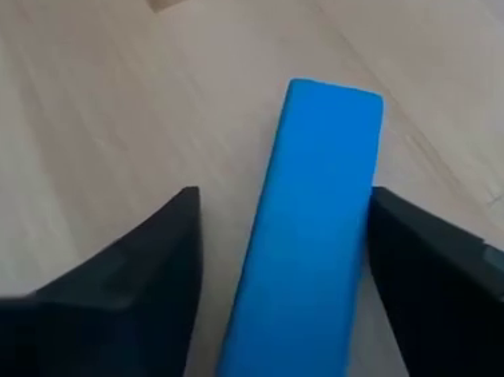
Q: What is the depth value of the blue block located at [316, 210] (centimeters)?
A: 9.3 cm
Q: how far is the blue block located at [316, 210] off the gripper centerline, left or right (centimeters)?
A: 0.4 cm to the right
